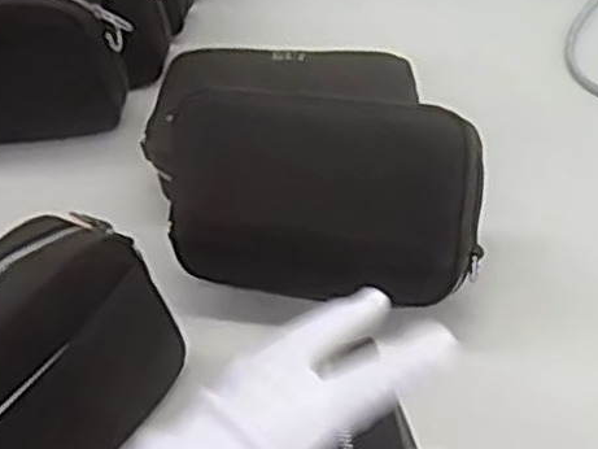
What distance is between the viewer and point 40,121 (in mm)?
732

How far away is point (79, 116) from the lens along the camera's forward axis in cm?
72.9

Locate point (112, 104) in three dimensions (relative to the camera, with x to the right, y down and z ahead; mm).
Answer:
(-144, -94, 714)

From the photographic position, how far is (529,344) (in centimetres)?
52.7

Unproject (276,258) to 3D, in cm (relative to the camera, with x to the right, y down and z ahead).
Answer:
(-1.1, 2.2, 51.2)

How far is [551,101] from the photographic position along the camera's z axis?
0.66 m

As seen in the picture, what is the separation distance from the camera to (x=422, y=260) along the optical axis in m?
0.49

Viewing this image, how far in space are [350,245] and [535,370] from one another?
0.15 m

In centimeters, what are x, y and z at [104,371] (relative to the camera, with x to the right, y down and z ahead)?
(-10.1, 8.1, 46.0)

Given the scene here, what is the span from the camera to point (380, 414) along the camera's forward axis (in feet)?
0.98

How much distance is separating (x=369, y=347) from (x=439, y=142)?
0.646ft

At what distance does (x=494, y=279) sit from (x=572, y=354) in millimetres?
75

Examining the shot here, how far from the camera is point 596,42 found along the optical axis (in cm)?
71.1

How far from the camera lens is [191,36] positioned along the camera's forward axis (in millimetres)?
796

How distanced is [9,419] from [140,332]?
85 millimetres

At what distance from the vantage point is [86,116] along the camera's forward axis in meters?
0.73
